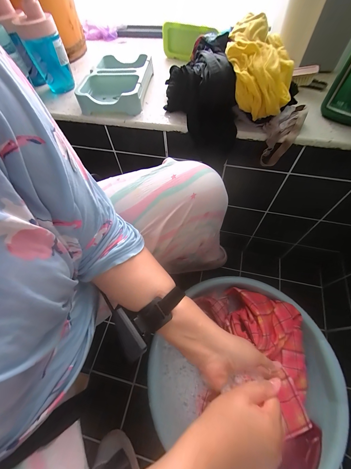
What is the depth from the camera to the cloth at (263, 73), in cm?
36.9
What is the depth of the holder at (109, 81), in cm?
50.3
